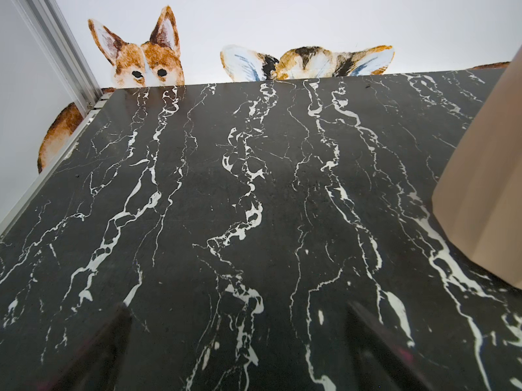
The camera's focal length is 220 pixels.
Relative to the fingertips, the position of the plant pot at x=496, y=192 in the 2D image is higher.
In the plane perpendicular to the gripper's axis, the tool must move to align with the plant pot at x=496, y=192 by 0.15 m right and 0.03 m up.
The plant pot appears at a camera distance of 0.13 m.
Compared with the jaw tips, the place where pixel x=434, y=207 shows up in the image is higher.
